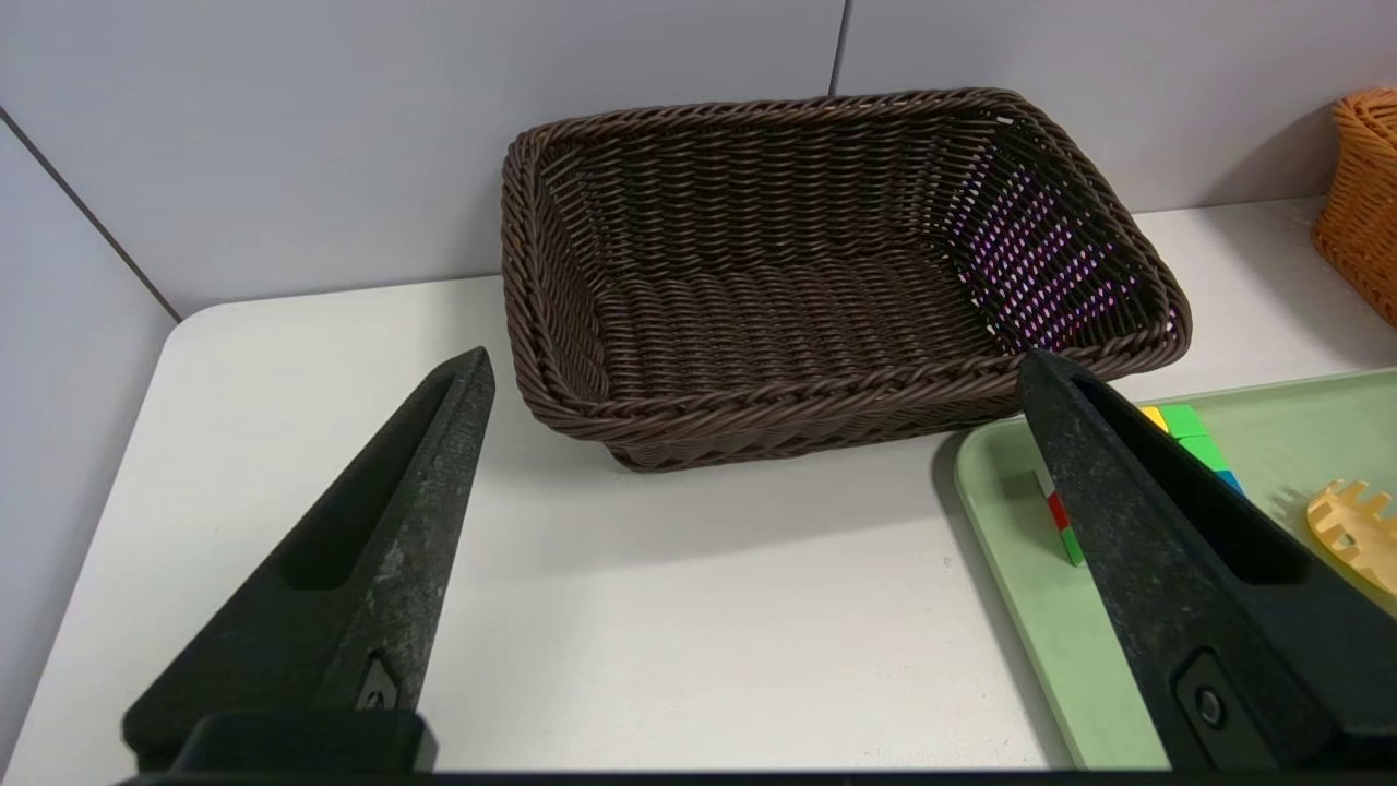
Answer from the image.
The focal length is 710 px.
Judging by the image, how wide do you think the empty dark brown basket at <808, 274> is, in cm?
Around 19.2 centimeters.

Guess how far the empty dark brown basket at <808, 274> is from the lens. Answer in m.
Around 0.443 meters.

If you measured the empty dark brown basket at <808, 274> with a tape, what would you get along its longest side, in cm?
Around 30.0 centimeters.

